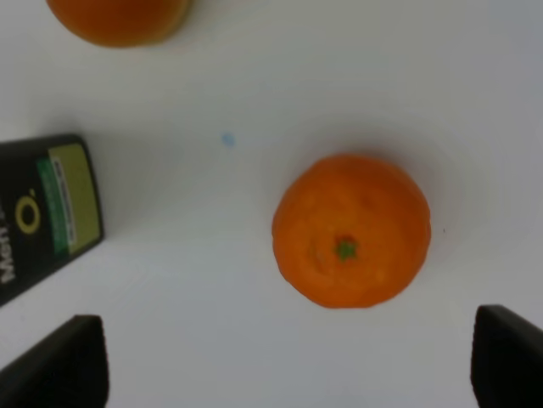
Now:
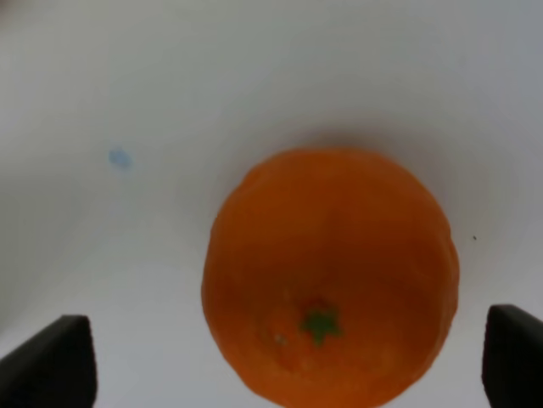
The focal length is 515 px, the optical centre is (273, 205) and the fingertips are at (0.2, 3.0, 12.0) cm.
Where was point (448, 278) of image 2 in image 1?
[423, 239]
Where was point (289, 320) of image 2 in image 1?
[328, 245]
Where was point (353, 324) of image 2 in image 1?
[364, 253]
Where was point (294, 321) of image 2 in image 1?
[331, 246]
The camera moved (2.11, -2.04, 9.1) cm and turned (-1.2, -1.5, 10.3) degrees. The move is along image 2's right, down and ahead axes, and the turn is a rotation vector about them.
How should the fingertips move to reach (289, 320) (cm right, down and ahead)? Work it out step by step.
Match in image 1: (328, 245)
Lens distortion: small
Without the rotation = (328, 245) rotated by (1.2, 1.5, -10.3) degrees = (347, 223)
Disparity in y = 223 - 320 = -97 px
Pixels from centre = 223 - 205 = 18 px
Depth = (focal length · move down - pixels from centre · move ahead) / disparity = (515 · (-2.04) - 18 · 9.1) / (-97) = (-1050.6 - 163.8) / (-97) = -1214.4 / (-97) = 12.5 cm
Right of the camera = (x - centre x) · depth / focal length = (289 - 273) · 12.5 / 515 = 0.4 cm
Down from the camera = (y - centre y) · depth / focal length = (320 - 205) · 12.5 / 515 = 2.8 cm
From the fingertips = (right, down, depth) - fingertips = (0.4, 2.8, 12.5) - (0.2, 3.0, 12.0) = (0.2, -0.2, 0.5) cm
If I closed now, would that point be between the fingertips? maybe
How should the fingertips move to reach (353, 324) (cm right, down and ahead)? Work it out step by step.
Match in image 1: (364, 253)
Lens distortion: small
Without the rotation = (364, 253) rotated by (1.2, 1.5, -10.3) degrees = (384, 224)
Disparity in y = 224 - 324 = -100 px
Pixels from centre = 224 - 205 = 19 px
Depth = (focal length · move down - pixels from centre · move ahead) / disparity = (515 · (-2.04) - 19 · 9.1) / (-100) = (-1050.6 - 172.9) / (-100) = -1223.5 / (-100) = 12.2 cm
Right of the camera = (x - centre x) · depth / focal length = (353 - 273) · 12.2 / 515 = 1.9 cm
Down from the camera = (y - centre y) · depth / focal length = (324 - 205) · 12.2 / 515 = 2.8 cm
From the fingertips = (right, down, depth) - fingertips = (1.9, 2.8, 12.2) - (0.2, 3.0, 12.0) = (1.7, -0.2, 0.2) cm
If I closed now, would that point be between the fingertips? yes
